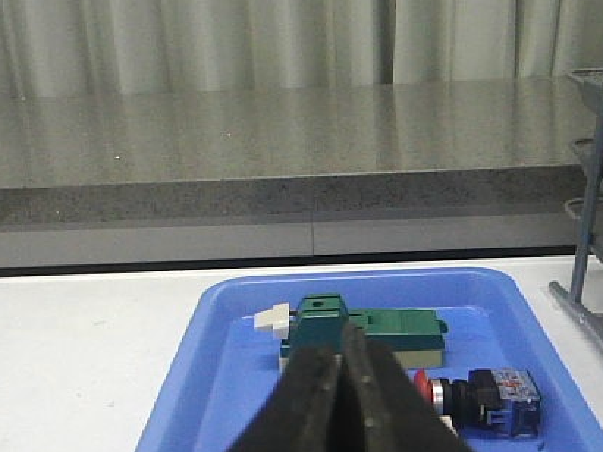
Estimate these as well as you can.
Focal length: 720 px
distance between point column 143, row 244 and the button at column 492, row 398: 43 cm.
sensor-to-point column 236, row 423 distance: 48 cm.
point column 245, row 79–point column 426, row 214 distance: 74 cm.
Euclidean point column 376, row 333–point column 236, row 423: 12 cm.
